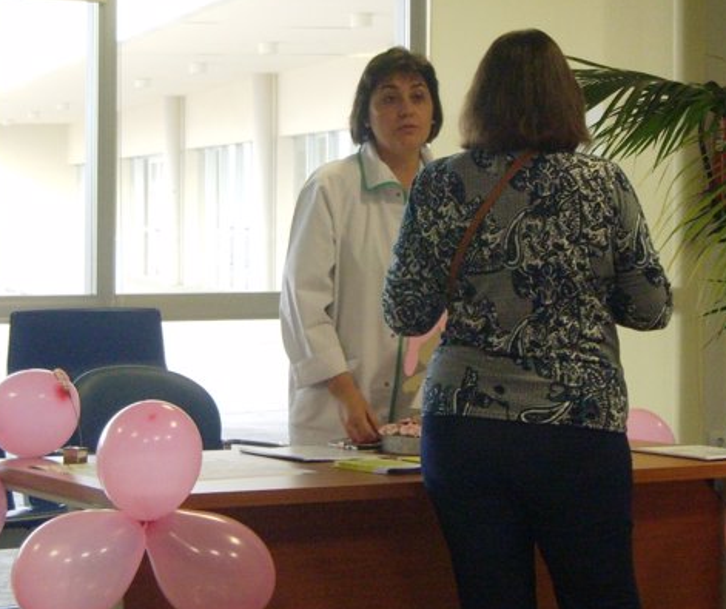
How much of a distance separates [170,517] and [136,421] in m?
0.15

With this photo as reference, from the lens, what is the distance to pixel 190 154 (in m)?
5.70

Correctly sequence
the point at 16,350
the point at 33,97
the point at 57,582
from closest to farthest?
the point at 57,582
the point at 16,350
the point at 33,97

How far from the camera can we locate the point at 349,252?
311 centimetres

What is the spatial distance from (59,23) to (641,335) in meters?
2.51

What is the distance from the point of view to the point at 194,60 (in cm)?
553

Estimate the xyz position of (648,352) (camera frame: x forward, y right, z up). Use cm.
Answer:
(595, 113, -19)

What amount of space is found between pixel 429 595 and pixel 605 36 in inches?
138

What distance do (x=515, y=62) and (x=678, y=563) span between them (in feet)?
3.86

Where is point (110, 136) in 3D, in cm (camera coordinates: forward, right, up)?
(518, -86, 57)

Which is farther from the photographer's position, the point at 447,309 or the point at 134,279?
the point at 134,279

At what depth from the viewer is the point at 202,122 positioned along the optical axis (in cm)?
566

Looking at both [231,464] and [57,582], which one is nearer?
[57,582]

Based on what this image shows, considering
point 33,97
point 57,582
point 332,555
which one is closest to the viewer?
point 57,582

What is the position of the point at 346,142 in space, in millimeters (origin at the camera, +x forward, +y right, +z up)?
(5751, -64, 615)

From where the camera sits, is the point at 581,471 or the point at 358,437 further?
the point at 358,437

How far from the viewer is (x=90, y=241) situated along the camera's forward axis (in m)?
5.24

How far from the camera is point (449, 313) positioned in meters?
2.40

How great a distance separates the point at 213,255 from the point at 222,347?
344mm

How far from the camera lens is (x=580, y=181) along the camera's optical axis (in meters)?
2.30

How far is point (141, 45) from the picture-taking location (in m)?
5.30

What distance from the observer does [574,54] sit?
18.8 feet

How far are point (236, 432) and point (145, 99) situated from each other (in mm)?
3134
